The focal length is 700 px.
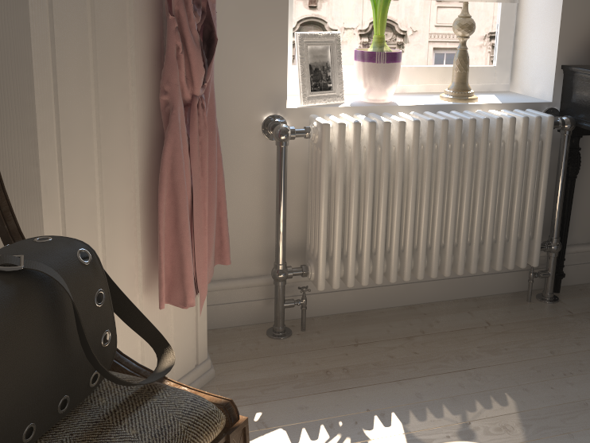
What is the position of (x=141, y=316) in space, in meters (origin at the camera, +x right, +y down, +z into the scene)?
(-0.23, 0.14, 1.09)

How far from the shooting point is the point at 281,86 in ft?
6.83

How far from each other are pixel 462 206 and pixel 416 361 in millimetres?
503

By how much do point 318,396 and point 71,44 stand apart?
1.09 m

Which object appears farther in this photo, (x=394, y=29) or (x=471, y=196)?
(x=394, y=29)

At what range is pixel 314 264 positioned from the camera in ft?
7.09

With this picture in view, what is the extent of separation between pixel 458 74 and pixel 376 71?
31 cm

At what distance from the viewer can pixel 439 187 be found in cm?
215

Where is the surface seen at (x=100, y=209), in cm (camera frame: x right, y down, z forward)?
(-41, -3, 151)

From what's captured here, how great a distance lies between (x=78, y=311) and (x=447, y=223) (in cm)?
148

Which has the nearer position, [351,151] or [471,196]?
[351,151]

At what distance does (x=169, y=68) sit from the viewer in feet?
4.98

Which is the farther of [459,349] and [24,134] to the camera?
[459,349]

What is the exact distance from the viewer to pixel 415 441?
172 cm

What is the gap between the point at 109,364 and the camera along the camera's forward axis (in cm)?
104

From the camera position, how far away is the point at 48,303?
896mm

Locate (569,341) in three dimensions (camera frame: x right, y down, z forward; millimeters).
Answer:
(861, 376, 2194)

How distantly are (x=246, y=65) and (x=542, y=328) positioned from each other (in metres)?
1.26

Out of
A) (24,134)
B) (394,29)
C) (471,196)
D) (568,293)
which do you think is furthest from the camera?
(568,293)

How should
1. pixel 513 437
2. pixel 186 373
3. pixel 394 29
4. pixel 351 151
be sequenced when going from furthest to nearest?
pixel 394 29, pixel 351 151, pixel 186 373, pixel 513 437

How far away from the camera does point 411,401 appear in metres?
1.88

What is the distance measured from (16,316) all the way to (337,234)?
4.39ft

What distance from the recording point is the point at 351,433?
175 centimetres
